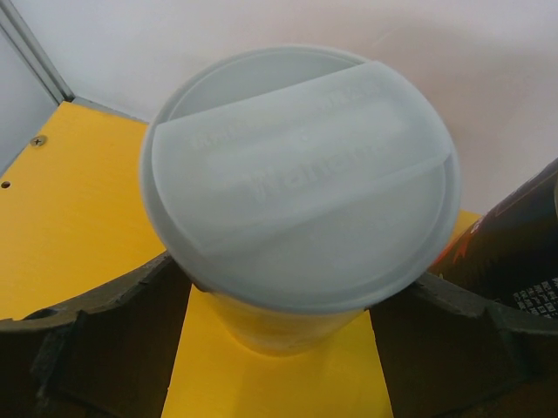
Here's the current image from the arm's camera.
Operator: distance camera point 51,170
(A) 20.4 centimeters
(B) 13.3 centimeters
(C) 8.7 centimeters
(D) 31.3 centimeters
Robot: A
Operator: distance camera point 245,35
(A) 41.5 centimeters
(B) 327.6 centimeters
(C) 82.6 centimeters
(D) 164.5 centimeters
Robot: A
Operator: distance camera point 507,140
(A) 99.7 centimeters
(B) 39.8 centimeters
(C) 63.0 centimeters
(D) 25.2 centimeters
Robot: B
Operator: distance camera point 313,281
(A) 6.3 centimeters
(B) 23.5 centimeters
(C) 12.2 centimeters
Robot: A
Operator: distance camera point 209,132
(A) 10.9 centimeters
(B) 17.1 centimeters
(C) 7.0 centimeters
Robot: C
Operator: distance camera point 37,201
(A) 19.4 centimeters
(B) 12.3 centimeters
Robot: A
